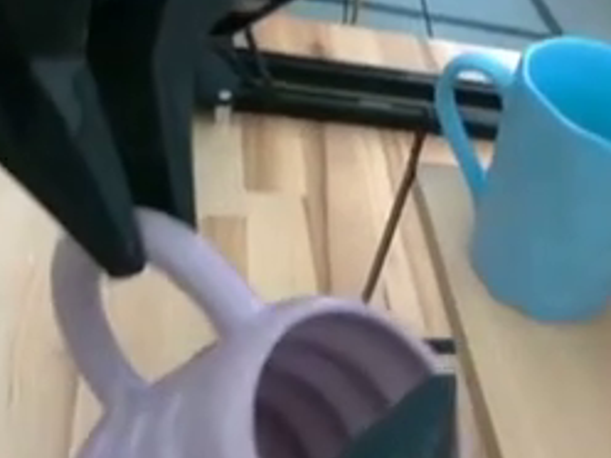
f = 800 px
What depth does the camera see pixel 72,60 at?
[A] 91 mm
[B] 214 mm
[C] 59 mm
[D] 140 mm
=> [B] 214 mm
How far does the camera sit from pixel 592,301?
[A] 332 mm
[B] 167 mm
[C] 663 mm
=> [A] 332 mm
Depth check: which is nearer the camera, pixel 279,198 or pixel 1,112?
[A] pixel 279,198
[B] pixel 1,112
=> [B] pixel 1,112
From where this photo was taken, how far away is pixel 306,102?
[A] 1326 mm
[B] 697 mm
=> [B] 697 mm
